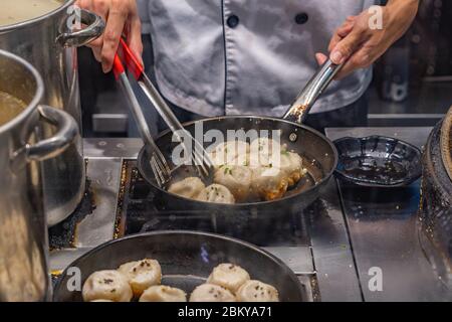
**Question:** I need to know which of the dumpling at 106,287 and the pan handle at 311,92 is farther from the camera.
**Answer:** The pan handle

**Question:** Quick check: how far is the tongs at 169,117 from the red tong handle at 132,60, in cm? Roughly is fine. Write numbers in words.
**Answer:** Twelve centimetres

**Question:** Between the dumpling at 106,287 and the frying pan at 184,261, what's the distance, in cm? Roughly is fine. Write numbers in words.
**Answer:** Eleven centimetres

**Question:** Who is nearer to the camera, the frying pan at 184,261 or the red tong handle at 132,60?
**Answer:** The frying pan

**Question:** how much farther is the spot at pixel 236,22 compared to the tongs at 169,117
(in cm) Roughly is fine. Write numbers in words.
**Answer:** Twenty-six centimetres

